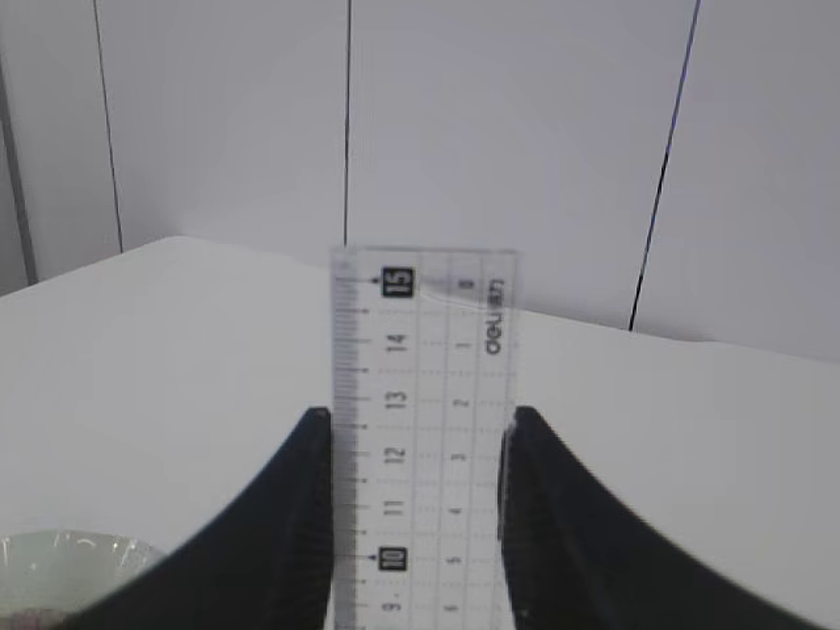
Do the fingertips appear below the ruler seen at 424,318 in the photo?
yes
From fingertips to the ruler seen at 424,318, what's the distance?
22 mm
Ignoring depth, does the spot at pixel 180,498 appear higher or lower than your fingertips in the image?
lower
